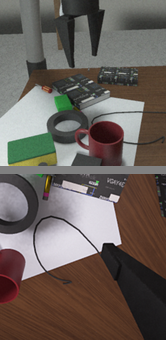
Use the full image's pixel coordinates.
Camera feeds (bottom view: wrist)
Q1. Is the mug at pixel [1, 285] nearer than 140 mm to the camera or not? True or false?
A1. false

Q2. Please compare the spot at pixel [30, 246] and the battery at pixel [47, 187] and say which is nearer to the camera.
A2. the battery at pixel [47, 187]

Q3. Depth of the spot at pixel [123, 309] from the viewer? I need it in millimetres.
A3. around 489 mm

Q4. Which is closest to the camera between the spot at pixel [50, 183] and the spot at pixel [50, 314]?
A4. the spot at pixel [50, 183]

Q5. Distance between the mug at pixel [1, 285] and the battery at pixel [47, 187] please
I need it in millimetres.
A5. around 227 mm

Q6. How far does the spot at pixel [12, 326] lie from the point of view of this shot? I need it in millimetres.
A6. around 423 mm

